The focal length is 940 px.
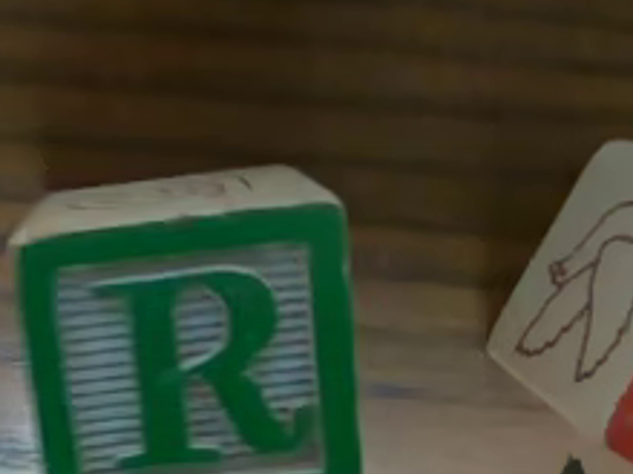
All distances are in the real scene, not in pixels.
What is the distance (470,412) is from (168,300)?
0.054 metres

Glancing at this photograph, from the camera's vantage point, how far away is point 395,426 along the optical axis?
0.397ft

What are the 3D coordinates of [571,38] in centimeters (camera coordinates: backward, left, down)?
(-11.7, -2.9, -2.3)

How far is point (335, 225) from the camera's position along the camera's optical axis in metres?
0.084

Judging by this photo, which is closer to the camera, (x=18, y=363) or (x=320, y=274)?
(x=320, y=274)

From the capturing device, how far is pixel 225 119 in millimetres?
111

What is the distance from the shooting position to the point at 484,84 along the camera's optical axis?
11.6 centimetres

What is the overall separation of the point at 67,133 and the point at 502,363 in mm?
58

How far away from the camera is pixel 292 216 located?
0.271 feet

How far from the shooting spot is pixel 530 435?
12.4 cm

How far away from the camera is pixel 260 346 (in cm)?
8.4

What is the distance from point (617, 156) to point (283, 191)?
4.4 centimetres

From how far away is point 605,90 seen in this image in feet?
0.388

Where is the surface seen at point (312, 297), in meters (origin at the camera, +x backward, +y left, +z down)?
(-0.084, 0.001, 0.005)

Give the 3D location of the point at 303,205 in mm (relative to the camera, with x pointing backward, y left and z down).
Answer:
(-83, 1, -3)

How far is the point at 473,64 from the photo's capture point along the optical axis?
11.5 cm

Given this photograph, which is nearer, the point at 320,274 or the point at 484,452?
the point at 320,274

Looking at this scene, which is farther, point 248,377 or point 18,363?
point 18,363

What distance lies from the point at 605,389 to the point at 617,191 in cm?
2.5

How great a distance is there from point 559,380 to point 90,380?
4.9 cm
